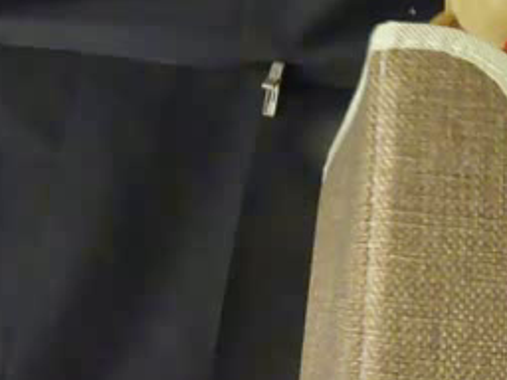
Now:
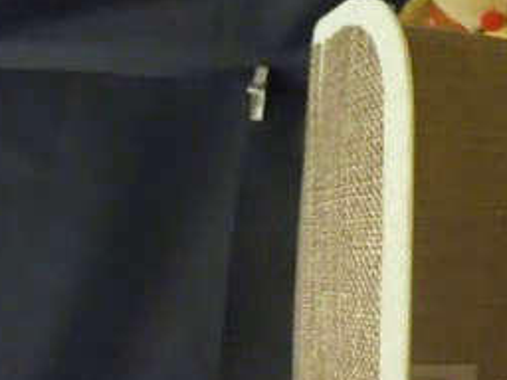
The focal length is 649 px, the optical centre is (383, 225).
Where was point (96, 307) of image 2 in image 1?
[95, 292]
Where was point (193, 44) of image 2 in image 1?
[210, 35]
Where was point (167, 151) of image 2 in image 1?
[177, 141]
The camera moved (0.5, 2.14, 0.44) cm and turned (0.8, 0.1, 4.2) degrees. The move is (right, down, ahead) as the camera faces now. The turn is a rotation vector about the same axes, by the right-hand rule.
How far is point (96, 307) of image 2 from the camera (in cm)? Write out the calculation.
Match in image 1: (95, 292)
Lens distortion: too large to triangulate
Estimated depth ≈ 106.2 cm
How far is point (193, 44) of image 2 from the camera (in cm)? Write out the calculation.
Match in image 1: (210, 35)
Lens distortion: too large to triangulate
Estimated depth ≈ 118.0 cm
